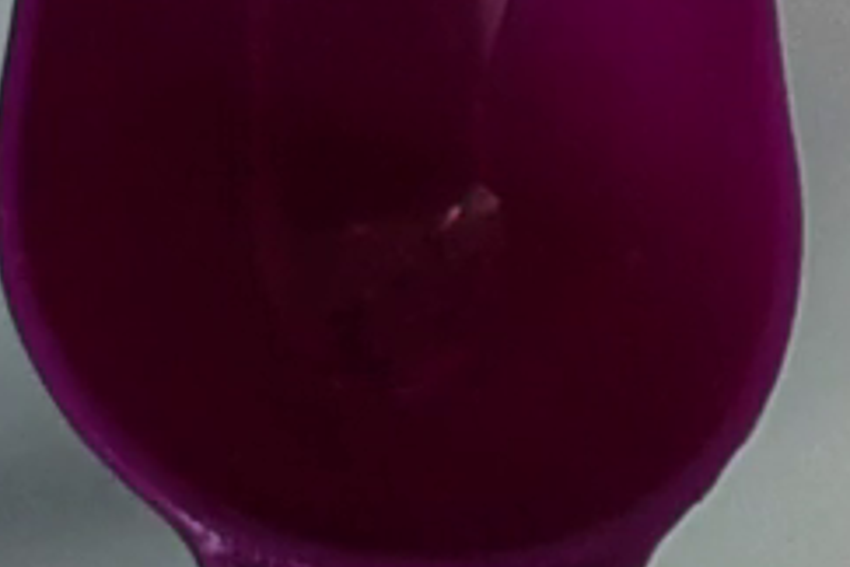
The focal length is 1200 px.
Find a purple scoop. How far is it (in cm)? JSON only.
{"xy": [400, 173], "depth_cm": 11.7}
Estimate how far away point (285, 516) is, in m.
0.071
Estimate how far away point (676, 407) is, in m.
0.081
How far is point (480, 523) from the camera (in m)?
0.074
